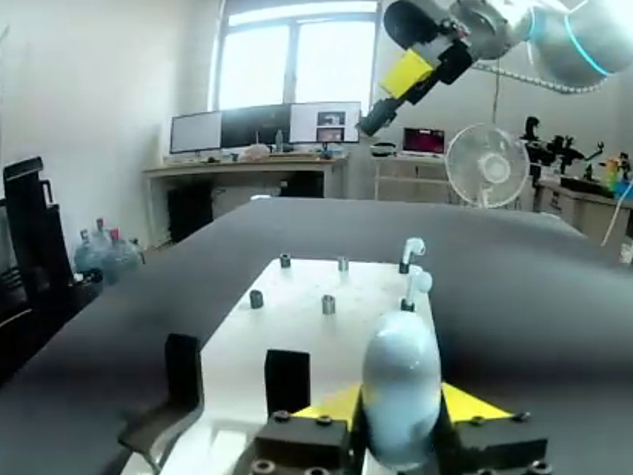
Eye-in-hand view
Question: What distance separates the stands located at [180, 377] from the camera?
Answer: Somewhere near 0.147 m.

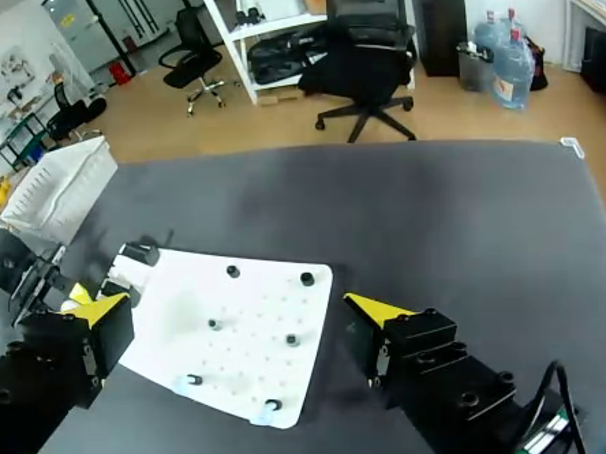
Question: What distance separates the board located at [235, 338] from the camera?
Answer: Somewhere near 0.259 m.

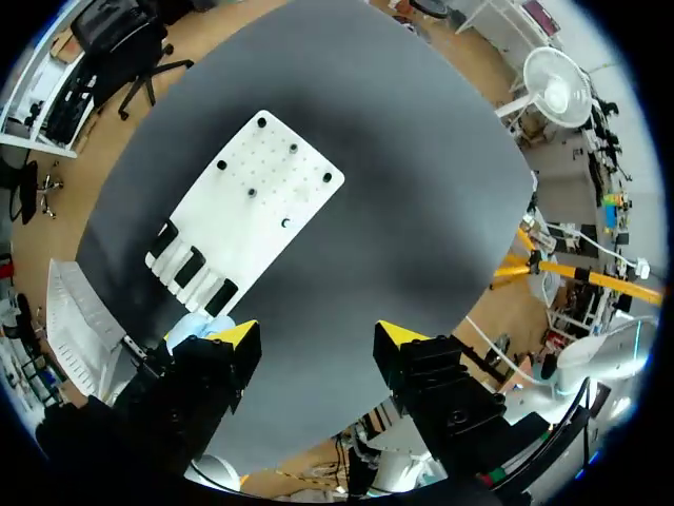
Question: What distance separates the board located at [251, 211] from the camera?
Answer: Somewhere near 0.284 m.

